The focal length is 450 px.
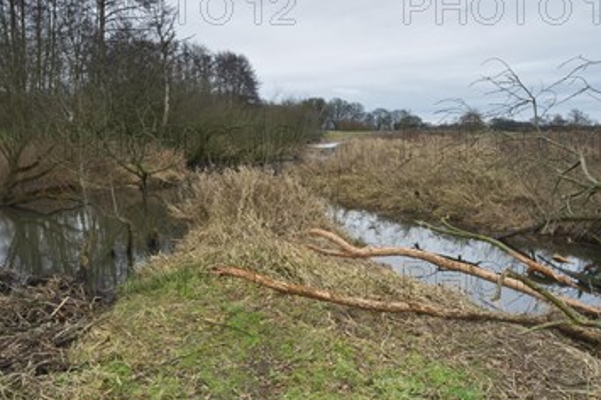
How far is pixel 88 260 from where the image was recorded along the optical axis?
7.03 m

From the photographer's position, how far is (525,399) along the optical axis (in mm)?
3165

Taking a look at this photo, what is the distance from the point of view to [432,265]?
7671 millimetres

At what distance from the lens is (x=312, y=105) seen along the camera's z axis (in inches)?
1074

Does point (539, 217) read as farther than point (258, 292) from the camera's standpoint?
Yes

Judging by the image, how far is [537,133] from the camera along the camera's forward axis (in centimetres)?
630

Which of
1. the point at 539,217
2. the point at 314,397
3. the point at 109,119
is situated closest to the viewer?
the point at 314,397

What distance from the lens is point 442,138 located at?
1595cm

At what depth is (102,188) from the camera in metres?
14.3

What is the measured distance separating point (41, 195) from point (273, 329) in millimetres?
11820

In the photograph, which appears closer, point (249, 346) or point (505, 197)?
point (249, 346)

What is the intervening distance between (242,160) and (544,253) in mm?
12966

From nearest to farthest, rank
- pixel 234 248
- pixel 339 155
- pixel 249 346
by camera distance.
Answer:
pixel 249 346
pixel 234 248
pixel 339 155

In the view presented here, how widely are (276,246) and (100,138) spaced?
17.3 feet

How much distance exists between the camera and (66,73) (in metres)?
9.16

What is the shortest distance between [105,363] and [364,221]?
9.66 meters

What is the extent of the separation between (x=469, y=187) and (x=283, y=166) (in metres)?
8.49

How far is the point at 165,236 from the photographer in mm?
9232

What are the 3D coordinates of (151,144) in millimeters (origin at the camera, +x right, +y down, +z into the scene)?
(-4689, -1716, 13538)

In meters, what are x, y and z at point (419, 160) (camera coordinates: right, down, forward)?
(3.86, -1.35, 16.08)

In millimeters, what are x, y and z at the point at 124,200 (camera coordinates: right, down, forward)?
(-5456, 33, 13264)

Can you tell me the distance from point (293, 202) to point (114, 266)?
3478 millimetres
